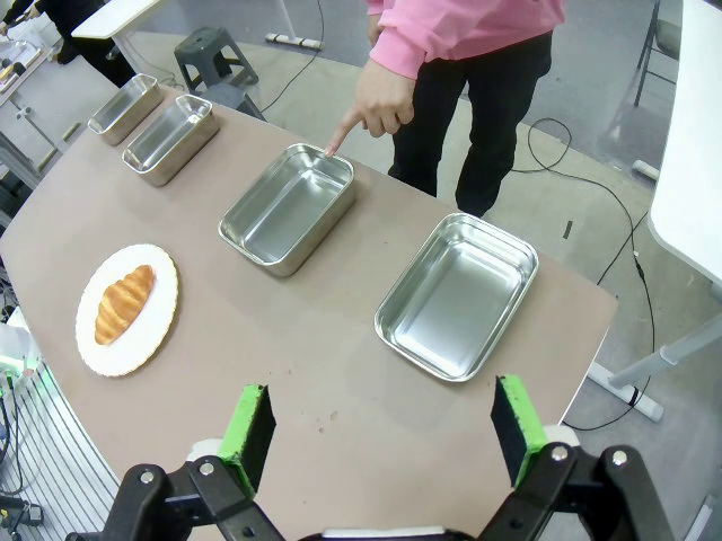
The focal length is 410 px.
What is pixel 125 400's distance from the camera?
1.652 ft

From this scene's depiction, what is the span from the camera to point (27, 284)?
0.662m

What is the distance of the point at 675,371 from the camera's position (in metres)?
1.080

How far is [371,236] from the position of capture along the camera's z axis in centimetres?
54.4

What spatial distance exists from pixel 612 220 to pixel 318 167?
4.270 feet

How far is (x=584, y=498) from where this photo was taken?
84 millimetres

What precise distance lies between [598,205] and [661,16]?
6.298 feet

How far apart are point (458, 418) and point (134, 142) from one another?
2.421 feet

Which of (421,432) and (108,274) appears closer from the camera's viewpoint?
(421,432)

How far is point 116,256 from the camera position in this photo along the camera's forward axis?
23.88 inches

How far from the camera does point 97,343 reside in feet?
1.751

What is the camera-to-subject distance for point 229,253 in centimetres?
57.5

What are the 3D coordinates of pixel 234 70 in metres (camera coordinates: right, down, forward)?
(-0.783, -1.277, 2.196)

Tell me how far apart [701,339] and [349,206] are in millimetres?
747

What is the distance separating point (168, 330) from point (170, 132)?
1.408 feet

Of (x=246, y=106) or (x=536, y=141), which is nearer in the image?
(x=246, y=106)

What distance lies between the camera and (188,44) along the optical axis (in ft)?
5.902

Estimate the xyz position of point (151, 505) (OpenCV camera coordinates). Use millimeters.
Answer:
(-50, 54, 77)

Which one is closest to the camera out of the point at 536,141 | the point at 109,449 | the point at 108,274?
the point at 109,449

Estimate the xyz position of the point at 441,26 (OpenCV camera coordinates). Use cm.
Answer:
(10.6, -33.4, 46.2)

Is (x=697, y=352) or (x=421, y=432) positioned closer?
(x=421, y=432)

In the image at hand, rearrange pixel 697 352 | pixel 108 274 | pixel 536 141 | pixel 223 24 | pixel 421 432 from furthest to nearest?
pixel 223 24
pixel 536 141
pixel 697 352
pixel 108 274
pixel 421 432

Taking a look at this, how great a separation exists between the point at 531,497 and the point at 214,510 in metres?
0.072
